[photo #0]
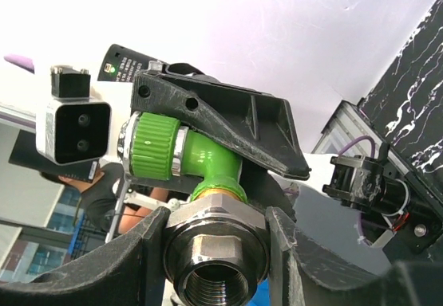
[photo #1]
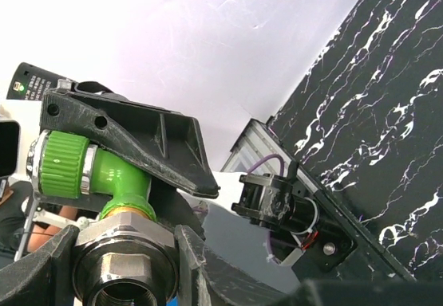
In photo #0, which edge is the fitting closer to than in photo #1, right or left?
right
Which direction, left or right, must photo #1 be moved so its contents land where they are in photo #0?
right
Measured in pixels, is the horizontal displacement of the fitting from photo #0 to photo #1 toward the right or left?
left
